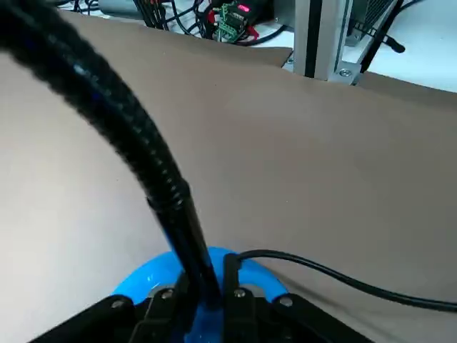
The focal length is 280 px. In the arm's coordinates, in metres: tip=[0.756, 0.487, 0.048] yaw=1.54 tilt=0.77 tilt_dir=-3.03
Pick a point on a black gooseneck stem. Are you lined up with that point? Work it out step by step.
Black gooseneck stem: at (138, 154)
Where the gripper would land if it went straight down: (219, 278)
Offset right in the picture ≈ 0.008 m (as if seen from straight overhead; perspective puts the point's pixel left of the landing spot)
Offset up in the picture ≈ -0.014 m (as if seen from straight overhead; perspective puts the point's pixel above the landing spot)
Picture right, in the arm's axes = (cos(yaw), sin(yaw)) = (cos(1.54), sin(1.54)) = (0.031, 1.000)
Picture up, in the arm's axes = (-sin(yaw), cos(yaw)) = (-1.000, 0.031)
Move = offset right · picture right + offset up · picture up = 0.008 · (0.031, 1.000) + (-0.014) · (-1.000, 0.031) = (0.014, 0.008) m
New position = tip + move = (0.756, 0.487) + (0.014, 0.008) = (0.770, 0.495) m
Distance to move = √(0.014² + 0.008²) = 0.016 m
Lined up (within 0.02 m)? 0.016 < 0.02, so yes
